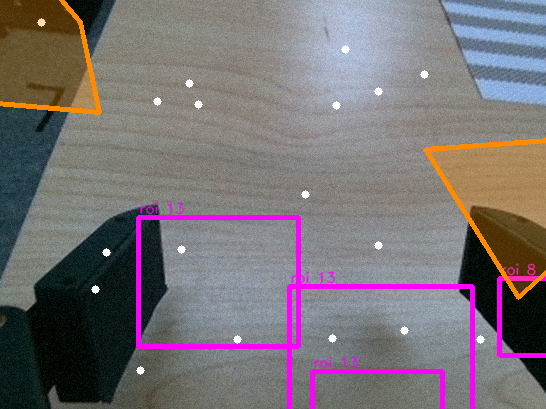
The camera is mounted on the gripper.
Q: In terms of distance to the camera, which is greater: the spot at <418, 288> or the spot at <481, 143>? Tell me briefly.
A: Probably the spot at <481, 143>.
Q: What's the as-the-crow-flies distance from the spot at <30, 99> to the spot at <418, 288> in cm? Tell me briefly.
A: Looks like 110.4 centimetres.
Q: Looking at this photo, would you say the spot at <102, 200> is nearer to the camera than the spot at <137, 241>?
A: No.
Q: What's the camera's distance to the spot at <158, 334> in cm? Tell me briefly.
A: About 10.7 centimetres.
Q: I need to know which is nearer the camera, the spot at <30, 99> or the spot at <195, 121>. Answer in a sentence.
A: Pretty sure it's the spot at <195, 121>.
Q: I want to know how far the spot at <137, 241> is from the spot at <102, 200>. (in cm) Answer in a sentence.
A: My estimate is 5.6 centimetres.
